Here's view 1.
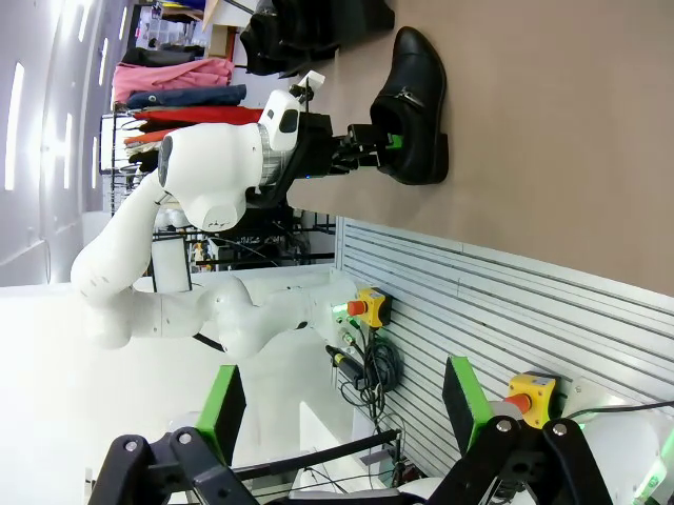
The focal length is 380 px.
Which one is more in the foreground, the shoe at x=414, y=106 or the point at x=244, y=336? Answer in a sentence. Pretty sure it's the shoe at x=414, y=106.
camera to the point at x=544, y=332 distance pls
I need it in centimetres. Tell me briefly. 55.2 centimetres or so.
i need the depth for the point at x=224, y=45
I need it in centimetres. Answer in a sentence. The point at x=224, y=45 sits about 530.7 centimetres away.
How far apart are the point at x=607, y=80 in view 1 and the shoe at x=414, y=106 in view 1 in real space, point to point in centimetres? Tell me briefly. Roughly 27.2 centimetres.
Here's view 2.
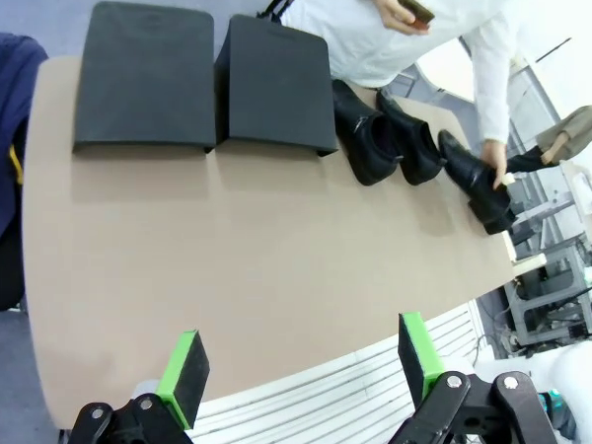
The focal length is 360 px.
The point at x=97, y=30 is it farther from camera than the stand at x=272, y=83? No.
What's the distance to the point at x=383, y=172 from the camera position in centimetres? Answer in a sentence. It's about 71.1 centimetres away.
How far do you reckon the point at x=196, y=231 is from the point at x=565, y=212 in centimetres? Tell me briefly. Roughly 397.9 centimetres.
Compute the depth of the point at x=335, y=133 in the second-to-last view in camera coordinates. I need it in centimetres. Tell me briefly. Somewhere near 84.8 centimetres.
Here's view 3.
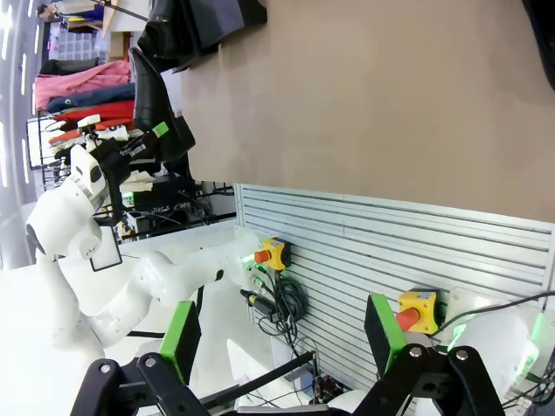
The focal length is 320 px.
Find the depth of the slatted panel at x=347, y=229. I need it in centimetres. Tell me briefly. About 75.2 centimetres from the camera.
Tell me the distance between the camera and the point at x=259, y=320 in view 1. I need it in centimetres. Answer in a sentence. That's 91.0 centimetres.
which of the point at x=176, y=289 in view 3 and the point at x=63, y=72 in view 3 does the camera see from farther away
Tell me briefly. Probably the point at x=63, y=72 in view 3.
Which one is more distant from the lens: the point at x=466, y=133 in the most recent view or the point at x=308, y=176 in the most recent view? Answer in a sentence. The point at x=308, y=176 in the most recent view is more distant.
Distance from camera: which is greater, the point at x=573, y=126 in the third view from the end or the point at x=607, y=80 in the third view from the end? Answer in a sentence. The point at x=573, y=126 in the third view from the end, it's more distant.
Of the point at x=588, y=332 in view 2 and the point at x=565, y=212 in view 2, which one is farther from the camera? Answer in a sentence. It would be the point at x=565, y=212 in view 2.
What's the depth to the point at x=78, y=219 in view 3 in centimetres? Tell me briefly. Estimated at 48.3 centimetres.
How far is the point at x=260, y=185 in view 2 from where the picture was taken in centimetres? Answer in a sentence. That's 61.9 centimetres.
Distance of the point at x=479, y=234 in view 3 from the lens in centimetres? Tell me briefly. Maybe 48.3 centimetres.
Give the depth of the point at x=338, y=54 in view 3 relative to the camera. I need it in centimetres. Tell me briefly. About 49.9 centimetres.
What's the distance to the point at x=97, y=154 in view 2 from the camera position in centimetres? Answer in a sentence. It's roughly 48.7 centimetres from the lens.
